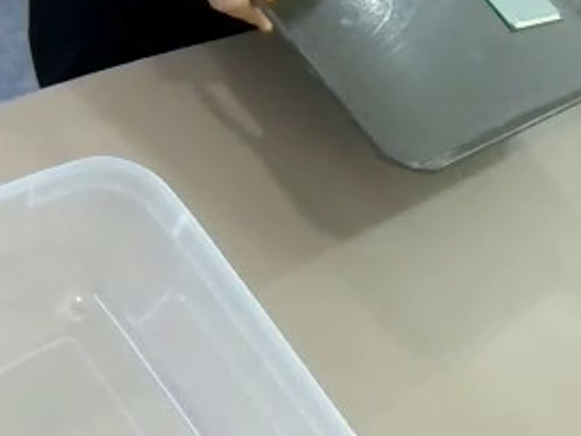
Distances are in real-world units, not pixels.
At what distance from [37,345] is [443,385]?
0.349 meters

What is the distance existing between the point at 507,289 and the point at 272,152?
0.295 meters

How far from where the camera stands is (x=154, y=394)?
484 mm

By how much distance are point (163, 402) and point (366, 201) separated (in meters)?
0.315

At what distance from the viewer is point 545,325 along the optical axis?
780mm

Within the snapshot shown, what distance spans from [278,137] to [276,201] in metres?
0.070

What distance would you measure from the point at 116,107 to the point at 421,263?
315mm

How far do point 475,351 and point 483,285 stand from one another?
0.296 feet

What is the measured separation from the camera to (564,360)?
30.17 inches

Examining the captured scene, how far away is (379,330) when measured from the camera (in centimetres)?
63.6

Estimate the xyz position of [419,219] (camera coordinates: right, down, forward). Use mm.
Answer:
(128, 0, 763)

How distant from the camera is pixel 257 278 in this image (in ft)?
1.933

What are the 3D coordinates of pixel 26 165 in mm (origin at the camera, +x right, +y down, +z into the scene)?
(-186, -39, 528)

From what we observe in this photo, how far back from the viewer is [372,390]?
1.948 ft

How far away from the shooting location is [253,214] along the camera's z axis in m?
0.632

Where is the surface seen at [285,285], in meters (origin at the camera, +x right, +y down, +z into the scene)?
(-0.004, 0.052, 0.605)

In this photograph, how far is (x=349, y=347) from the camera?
0.605 meters

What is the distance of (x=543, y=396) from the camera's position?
2.360 ft
